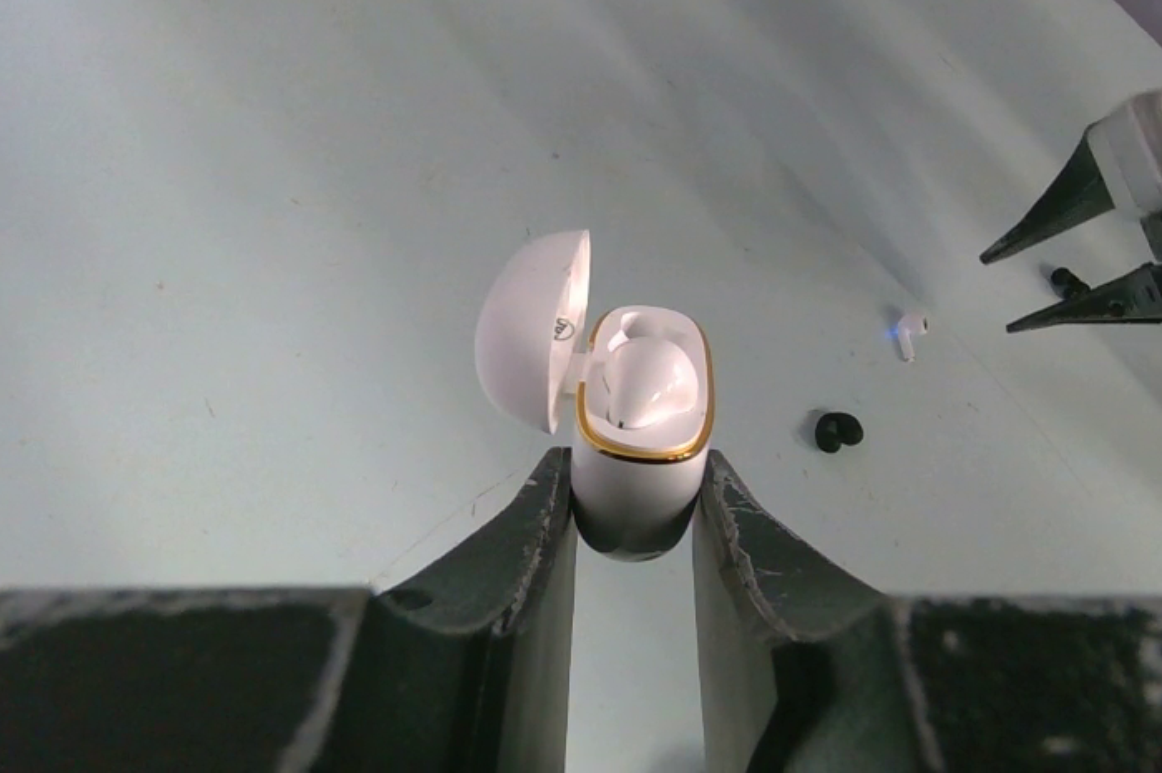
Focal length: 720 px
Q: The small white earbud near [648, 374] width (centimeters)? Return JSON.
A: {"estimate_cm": 1.5}
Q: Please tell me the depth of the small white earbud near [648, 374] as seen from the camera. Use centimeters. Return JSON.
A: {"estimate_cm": 11.1}
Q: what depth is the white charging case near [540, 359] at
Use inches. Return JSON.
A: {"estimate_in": 4.2}
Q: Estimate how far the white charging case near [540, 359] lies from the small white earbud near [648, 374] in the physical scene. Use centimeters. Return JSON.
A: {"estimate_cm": 1.7}
